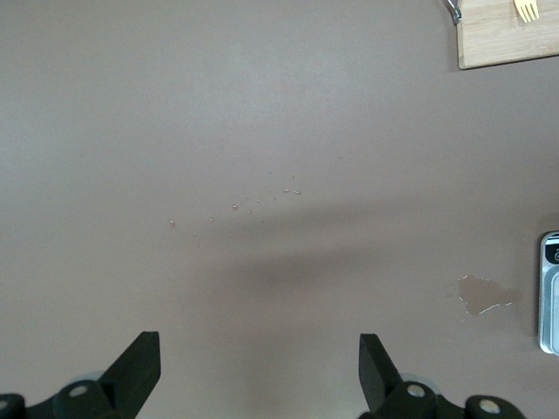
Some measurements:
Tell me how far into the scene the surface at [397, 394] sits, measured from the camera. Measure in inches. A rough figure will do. 4
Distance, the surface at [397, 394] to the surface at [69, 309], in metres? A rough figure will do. 0.63
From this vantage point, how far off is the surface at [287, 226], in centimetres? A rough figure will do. 54
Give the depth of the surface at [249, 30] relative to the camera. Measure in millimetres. 476
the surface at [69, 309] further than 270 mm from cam Yes.
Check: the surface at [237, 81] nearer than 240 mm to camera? No.
